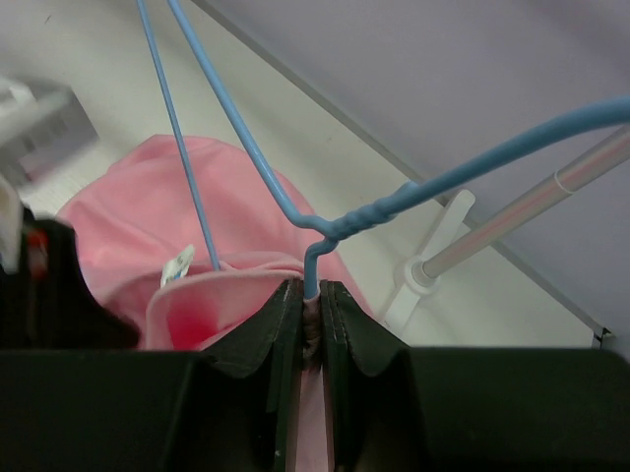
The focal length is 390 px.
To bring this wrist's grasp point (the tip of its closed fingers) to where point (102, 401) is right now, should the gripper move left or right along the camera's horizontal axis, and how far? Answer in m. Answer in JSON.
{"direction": "left", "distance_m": 0.017}

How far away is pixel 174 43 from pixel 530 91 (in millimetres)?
482

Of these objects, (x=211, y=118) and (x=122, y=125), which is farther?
(x=211, y=118)

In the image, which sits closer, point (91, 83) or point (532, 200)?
point (532, 200)

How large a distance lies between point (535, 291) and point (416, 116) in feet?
1.098

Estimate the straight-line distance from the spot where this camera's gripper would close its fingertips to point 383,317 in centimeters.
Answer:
35.4

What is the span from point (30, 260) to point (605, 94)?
1.794ft

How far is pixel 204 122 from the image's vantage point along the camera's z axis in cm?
51.9

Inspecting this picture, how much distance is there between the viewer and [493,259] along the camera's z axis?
1.997 feet

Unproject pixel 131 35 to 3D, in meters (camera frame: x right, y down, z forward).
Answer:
(-0.250, -0.276, 0.533)

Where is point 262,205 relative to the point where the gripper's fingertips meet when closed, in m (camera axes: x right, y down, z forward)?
(-0.062, -0.058, 0.340)

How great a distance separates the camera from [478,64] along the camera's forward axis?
18.75 inches

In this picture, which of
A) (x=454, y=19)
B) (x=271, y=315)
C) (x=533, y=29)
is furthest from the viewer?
(x=454, y=19)

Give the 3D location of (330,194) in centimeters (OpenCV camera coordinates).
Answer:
(2.6, -5.6, 54.5)

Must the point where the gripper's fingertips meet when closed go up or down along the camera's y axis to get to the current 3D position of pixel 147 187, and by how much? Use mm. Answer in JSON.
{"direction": "up", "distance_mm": 76}

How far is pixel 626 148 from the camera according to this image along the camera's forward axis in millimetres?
270

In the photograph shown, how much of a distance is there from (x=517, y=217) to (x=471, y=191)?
0.259 meters

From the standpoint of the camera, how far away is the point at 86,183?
433mm

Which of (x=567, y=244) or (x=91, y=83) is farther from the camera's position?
(x=567, y=244)

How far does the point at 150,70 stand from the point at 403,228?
41.6cm

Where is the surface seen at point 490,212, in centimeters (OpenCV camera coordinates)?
(28.5, -3.4, 61.4)

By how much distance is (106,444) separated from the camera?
2.9cm

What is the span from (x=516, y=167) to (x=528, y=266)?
189 millimetres

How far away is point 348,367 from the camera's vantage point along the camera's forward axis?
0.213ft

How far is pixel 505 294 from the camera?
58.7cm

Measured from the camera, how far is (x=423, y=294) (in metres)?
0.506

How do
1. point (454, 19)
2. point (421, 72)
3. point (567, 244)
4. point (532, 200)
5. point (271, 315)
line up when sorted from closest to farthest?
1. point (271, 315)
2. point (532, 200)
3. point (454, 19)
4. point (421, 72)
5. point (567, 244)
